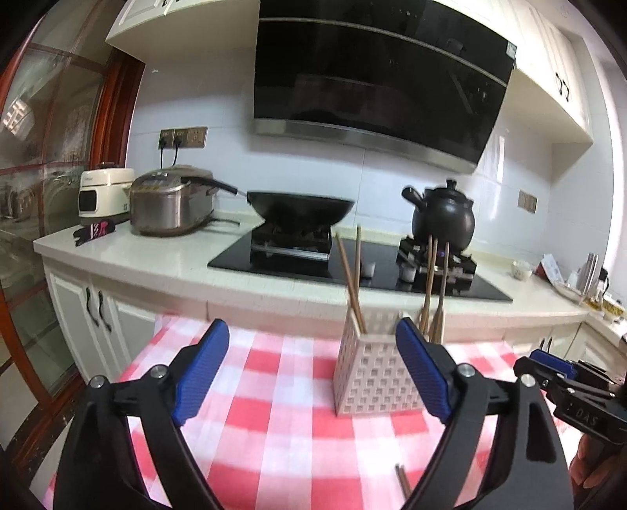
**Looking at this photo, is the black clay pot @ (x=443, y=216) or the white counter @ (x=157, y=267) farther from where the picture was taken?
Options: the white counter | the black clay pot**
the black clay pot

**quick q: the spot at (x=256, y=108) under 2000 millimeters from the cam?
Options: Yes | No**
Yes

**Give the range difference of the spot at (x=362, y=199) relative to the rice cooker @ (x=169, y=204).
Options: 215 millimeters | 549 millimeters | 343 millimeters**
343 millimeters

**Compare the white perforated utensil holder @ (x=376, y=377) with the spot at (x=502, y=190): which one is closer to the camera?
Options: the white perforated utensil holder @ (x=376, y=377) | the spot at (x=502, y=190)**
the white perforated utensil holder @ (x=376, y=377)

